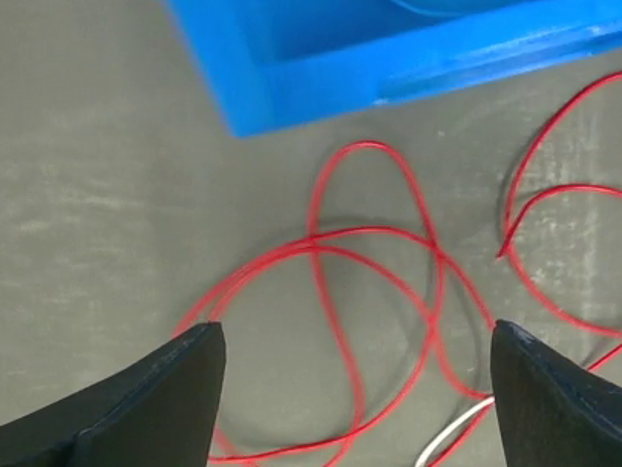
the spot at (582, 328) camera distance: 21.8 centimetres
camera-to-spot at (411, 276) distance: 21.5 centimetres
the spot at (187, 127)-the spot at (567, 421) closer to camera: the spot at (567, 421)
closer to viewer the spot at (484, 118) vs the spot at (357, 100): the spot at (357, 100)
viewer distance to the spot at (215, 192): 21.1 centimetres
